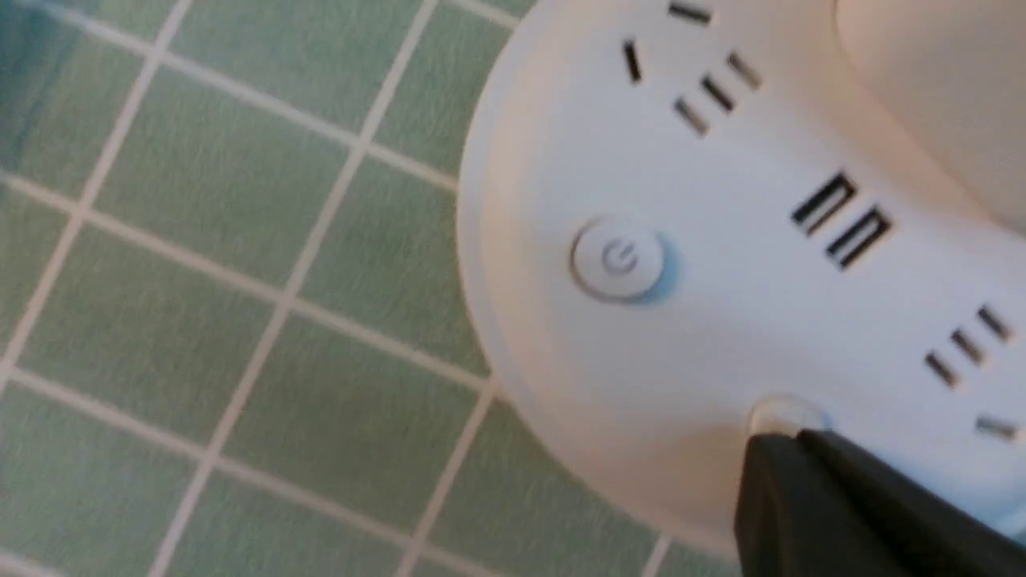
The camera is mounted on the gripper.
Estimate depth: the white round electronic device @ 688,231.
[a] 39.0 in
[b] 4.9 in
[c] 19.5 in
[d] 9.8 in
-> b
